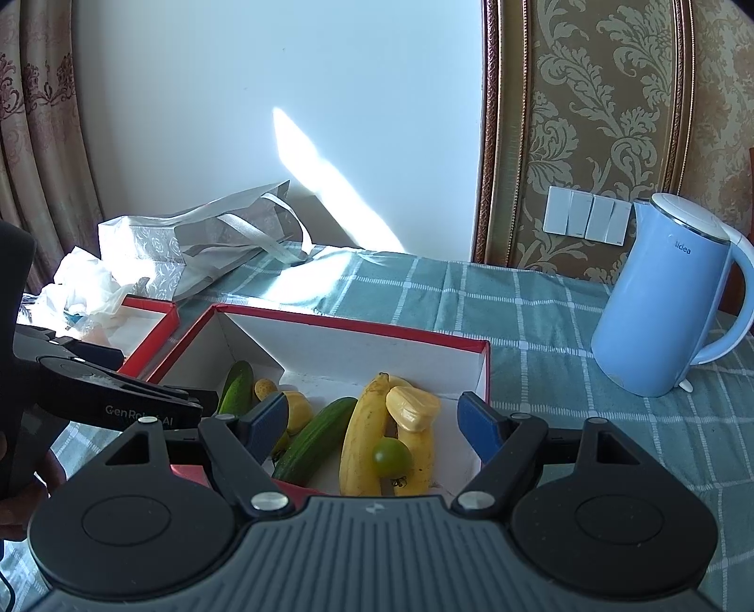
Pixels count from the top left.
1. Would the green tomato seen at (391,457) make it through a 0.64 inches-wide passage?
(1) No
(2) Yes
(1) No
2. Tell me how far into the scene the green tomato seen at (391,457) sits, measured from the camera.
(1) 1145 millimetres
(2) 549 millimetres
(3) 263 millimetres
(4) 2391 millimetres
(3) 263 millimetres
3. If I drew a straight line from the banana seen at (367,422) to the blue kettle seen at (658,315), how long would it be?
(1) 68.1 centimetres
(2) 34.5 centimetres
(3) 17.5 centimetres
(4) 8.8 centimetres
(2) 34.5 centimetres
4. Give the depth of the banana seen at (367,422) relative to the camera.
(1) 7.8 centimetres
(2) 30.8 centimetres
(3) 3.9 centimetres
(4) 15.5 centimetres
(2) 30.8 centimetres
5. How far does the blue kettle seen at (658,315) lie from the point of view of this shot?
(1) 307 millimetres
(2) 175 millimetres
(1) 307 millimetres
